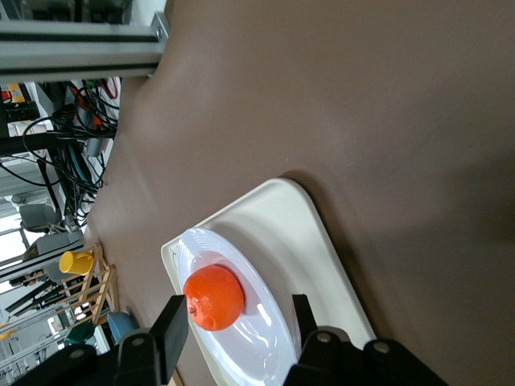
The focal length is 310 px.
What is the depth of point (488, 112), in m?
0.153
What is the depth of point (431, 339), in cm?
21.4
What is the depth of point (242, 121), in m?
0.296
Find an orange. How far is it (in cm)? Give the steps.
Location: (215, 301)
Opposite edges: (204, 268), (224, 328)
Span in the image = √((224 - 204)² + (328 - 268)²) = 63 px
Physical span ≈ 6.4 cm
Depth = focal length · physical span / span in the image = 310 · 6.4 / 63 = 31.5 cm
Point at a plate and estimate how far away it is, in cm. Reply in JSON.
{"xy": [254, 350], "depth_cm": 33.3}
